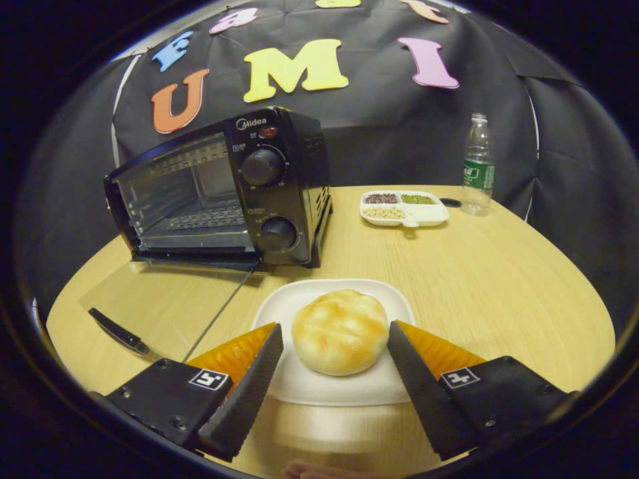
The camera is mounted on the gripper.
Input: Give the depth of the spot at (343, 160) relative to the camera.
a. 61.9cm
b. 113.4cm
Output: a.
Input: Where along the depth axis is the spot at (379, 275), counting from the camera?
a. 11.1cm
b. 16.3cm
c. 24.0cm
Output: c.
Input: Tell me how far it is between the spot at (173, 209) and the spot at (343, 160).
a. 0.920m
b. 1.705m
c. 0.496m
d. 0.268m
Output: c.
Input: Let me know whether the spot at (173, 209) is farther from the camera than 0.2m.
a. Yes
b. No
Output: a.
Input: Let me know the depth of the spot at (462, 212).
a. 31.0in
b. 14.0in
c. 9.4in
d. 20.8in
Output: b.
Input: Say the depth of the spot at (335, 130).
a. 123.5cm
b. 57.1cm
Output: b.
